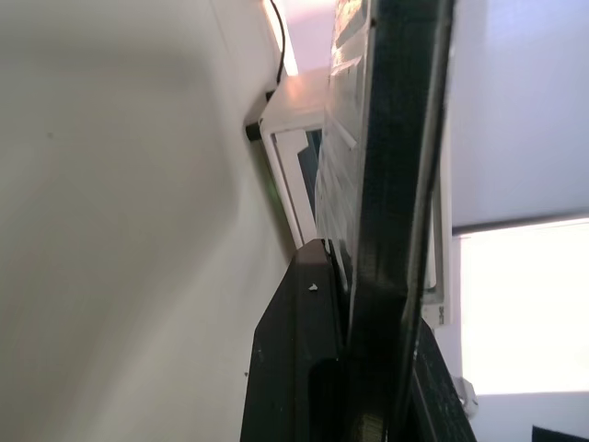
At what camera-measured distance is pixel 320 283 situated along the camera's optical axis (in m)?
0.07

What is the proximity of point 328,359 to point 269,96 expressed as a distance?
1.417 feet

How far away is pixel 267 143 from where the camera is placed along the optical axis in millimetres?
341

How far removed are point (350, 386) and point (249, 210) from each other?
28.6 centimetres

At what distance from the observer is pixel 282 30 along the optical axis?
0.54 meters

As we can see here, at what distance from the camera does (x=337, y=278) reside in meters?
0.08

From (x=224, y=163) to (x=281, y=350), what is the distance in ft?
0.81

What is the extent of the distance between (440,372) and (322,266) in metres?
0.03

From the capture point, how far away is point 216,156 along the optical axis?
281 millimetres

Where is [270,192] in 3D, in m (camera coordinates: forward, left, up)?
(0.407, 0.027, 0.033)

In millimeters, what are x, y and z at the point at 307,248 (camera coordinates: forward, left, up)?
(94, -4, -7)

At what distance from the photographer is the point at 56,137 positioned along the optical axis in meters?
0.14

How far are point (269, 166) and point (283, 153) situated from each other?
0.06 meters

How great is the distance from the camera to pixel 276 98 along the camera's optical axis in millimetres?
400

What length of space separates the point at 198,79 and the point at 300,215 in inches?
6.83

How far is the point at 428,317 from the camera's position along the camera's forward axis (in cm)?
45.2

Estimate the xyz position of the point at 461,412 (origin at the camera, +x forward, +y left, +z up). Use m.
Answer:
(0.059, -0.027, -0.031)

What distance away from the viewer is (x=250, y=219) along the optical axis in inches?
13.26
